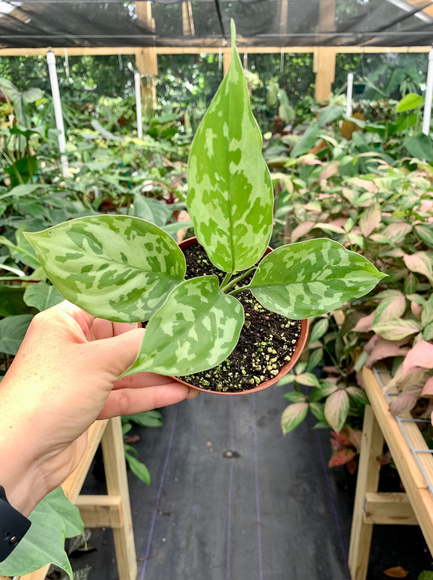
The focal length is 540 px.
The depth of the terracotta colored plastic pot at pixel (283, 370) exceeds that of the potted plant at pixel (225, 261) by 6.6 cm.
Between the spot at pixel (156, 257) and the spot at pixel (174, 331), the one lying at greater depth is the spot at pixel (156, 257).
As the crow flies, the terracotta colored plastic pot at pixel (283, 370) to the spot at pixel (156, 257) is 13.2 cm.
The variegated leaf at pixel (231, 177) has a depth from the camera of 29.4 cm.
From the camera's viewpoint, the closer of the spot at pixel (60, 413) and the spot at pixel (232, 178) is the spot at pixel (232, 178).
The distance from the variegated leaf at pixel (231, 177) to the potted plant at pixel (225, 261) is 5.6 cm.
